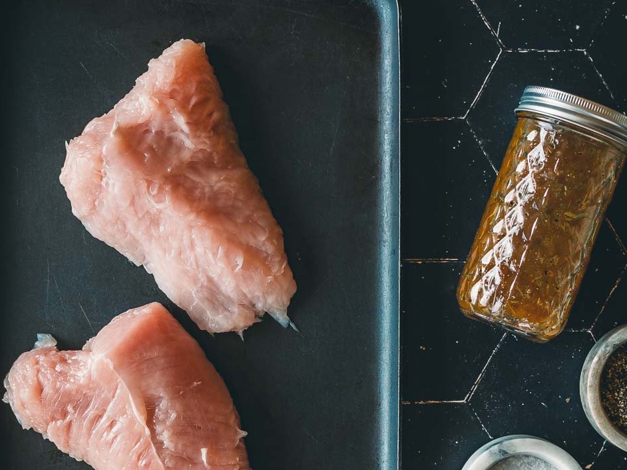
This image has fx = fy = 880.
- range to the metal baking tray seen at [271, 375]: 52.6 cm
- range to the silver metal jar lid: 47.3 cm
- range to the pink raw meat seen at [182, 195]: 50.1 cm
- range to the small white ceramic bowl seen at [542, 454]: 50.5 cm
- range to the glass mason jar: 48.4 cm
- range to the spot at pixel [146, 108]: 49.8 cm
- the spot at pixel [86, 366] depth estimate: 50.7 cm
